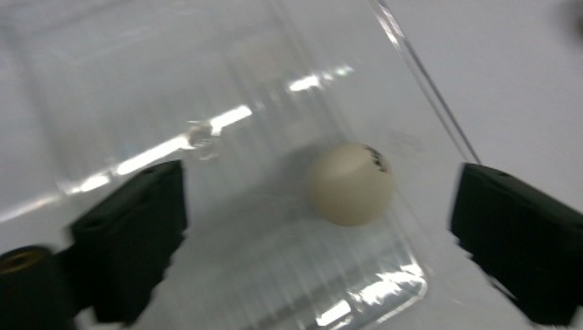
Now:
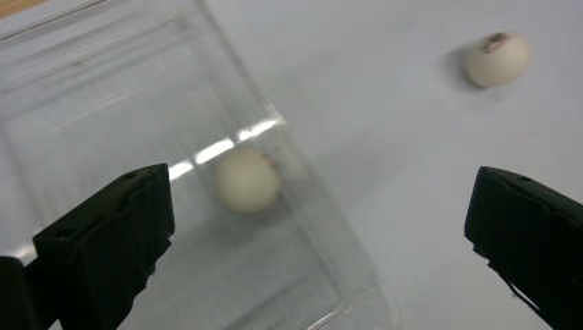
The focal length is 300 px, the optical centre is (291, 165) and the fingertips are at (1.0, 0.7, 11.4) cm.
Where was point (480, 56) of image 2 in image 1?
out of view
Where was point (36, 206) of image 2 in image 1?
[58, 147]
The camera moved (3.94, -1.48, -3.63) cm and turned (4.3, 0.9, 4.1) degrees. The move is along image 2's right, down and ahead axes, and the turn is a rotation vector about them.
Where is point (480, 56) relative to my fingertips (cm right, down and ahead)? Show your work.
Same point in image 1: out of view, so can't triangulate
Depth ≈ 21.7 cm
Right of the camera ≈ 13.9 cm
Down from the camera ≈ -8.0 cm
From the fingertips = (right, down, depth) - fingertips = (13.9, -8.0, 21.7) - (1.0, 0.7, 11.4) = (12.9, -8.7, 10.3) cm
Between the fingers? no
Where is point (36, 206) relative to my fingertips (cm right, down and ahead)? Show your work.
Same point in image 1: (58, 147)
Lens distortion: small
Corrected for the turn = (58, 147) rotated by (-4.3, -0.9, -4.1) degrees = (50, 187)
Parallax in y = 187 - 206 = -19 px
Pixels from centre = 187 - 165 = 22 px
Depth = (focal length * move down - pixels from centre * move ahead) / parallax = (300 * (-1.48) - 22 * (-3.63)) / (-19) = (-444 - (-79.86)) / (-19) = -364.14 / (-19) = 19.2 cm
Right of the camera ≈ -16.6 cm
Down from the camera ≈ 2.7 cm
From the fingertips = (right, down, depth) - fingertips = (-16.6, 2.7, 19.2) - (1.0, 0.7, 11.4) = (-17.6, 2.0, 7.8) cm
Between the fingers? no
